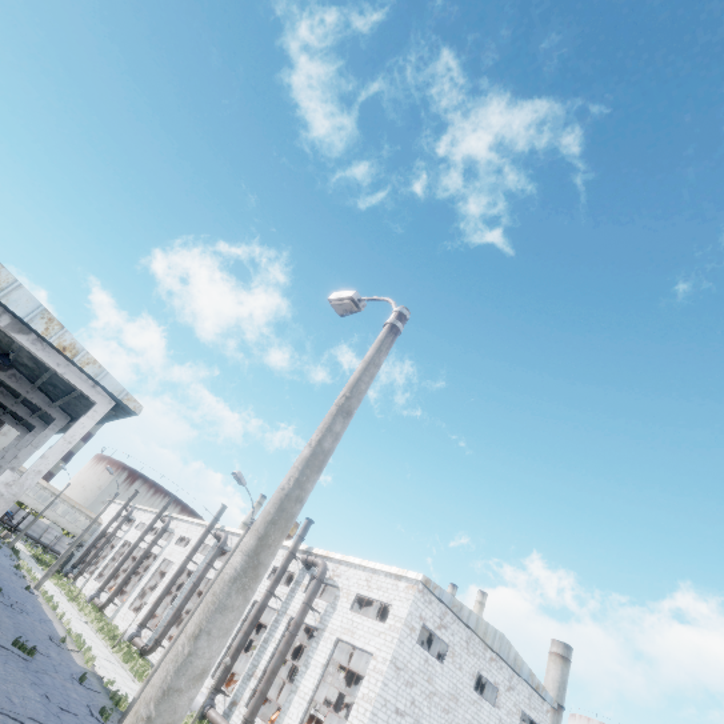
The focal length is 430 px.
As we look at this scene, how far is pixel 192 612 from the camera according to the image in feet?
59.3

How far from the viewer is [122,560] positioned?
147ft

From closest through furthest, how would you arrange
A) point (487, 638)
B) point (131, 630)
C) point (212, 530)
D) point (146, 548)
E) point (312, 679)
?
1. point (312, 679)
2. point (487, 638)
3. point (131, 630)
4. point (212, 530)
5. point (146, 548)

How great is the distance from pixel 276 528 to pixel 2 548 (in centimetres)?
5796

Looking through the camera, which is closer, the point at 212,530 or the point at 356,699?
the point at 356,699

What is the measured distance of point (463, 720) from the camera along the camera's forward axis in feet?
77.2

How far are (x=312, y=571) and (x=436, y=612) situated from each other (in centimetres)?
895

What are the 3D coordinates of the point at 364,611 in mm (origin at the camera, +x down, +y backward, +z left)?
(22361, -36986, -127)

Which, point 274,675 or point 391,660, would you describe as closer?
point 391,660

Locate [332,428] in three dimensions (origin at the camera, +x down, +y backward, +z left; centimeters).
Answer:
(81, -499, 36)

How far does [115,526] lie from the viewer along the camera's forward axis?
188 feet

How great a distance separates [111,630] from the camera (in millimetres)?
34153

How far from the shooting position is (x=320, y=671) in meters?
22.2

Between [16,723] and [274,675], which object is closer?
[16,723]

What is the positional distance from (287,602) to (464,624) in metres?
11.4

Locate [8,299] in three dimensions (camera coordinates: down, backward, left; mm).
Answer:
(-1661, -11460, 9656)

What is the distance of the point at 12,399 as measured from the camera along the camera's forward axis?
21406 millimetres

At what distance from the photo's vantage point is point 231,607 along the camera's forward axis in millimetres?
3732

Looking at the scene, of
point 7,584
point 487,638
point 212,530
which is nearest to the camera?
point 487,638

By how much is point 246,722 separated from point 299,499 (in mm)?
24680

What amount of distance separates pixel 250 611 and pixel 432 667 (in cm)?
1355

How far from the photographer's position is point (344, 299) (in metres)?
8.28

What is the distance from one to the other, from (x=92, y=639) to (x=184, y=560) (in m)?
9.70
